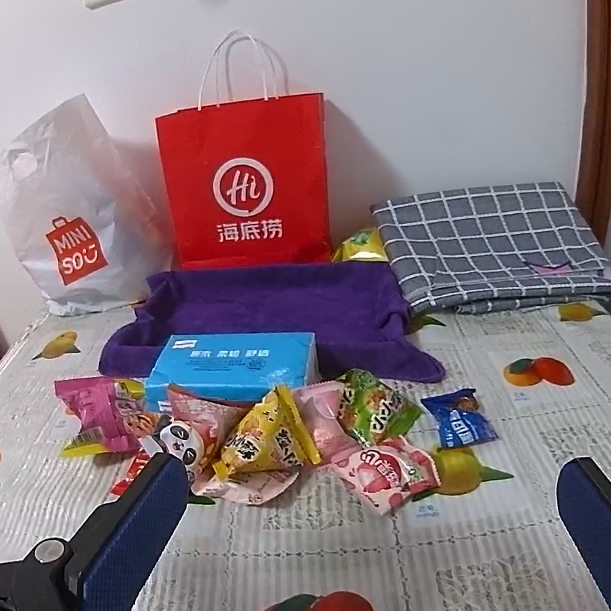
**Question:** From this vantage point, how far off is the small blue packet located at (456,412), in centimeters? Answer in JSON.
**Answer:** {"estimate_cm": 38.1}

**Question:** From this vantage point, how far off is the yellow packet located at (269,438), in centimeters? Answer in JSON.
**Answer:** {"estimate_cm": 32.0}

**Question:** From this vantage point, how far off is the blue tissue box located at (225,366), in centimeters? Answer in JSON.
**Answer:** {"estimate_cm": 38.3}

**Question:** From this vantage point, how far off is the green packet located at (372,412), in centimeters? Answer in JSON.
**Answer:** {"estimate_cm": 38.0}

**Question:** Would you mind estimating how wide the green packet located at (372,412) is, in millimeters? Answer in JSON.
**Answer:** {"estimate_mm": 67}

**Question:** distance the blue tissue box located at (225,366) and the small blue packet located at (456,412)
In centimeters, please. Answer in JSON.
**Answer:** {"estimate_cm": 21.0}

